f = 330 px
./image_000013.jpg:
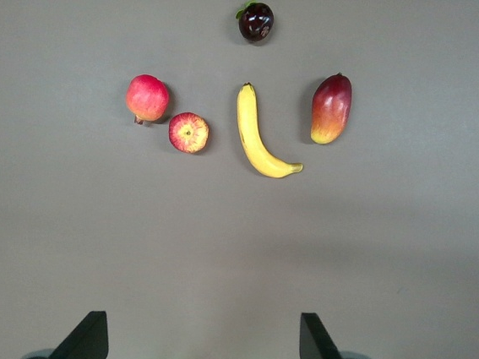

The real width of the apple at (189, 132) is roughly 7.0 centimetres.
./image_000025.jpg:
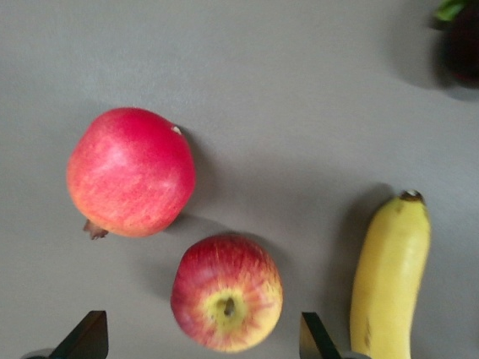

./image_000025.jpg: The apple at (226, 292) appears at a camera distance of 19.5 centimetres.
